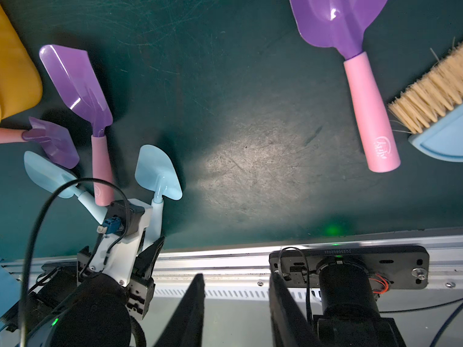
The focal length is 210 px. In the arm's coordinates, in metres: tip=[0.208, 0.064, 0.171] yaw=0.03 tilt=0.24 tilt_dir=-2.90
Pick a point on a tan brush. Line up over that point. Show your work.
Tan brush: pixel (461, 104)
Spot straight below the gripper: (267, 145)
Offset right in the image ≈ 0.160 m
Offset up in the image ≈ 0.053 m
Image right, in the arm's axes = (cos(yaw), sin(yaw)) = (cos(0.03), sin(0.03)) = (1.000, 0.030)
Image up, in the arm's axes = (-sin(yaw), cos(yaw)) = (-0.030, 1.000)
Move = offset right × image right + offset up × image up = 0.160 × (1.000, 0.030) + 0.053 × (-0.030, 1.000) = (0.158, 0.058) m
Target = tip + move = (0.208, 0.064) + (0.158, 0.058) = (0.366, 0.122) m
Distance to move = √(0.158² + 0.058²) = 0.168 m
Already lined up (within 0.02 m)? 0.168 ≥ 0.02, so no
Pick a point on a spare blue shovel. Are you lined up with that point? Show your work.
Spare blue shovel: pixel (44, 173)
Spot straight below the gripper: (267, 145)
Offset right in the image ≈ -0.361 m
Offset up in the image ≈ -0.079 m
Image right, in the arm's axes = (cos(yaw), sin(yaw)) = (cos(0.03), sin(0.03)) = (1.000, 0.030)
Image up, in the arm's axes = (-sin(yaw), cos(yaw)) = (-0.030, 1.000)
Move = offset right × image right + offset up × image up = -0.361 × (1.000, 0.030) + (-0.079) × (-0.030, 1.000) = (-0.359, -0.090) m
Target = tip + move = (0.208, 0.064) + (-0.359, -0.090) = (-0.151, -0.026) m
Distance to move = √((-0.359)² + (-0.090)²) = 0.370 m
Lined up (within 0.02 m)? 0.370 ≥ 0.02, so no
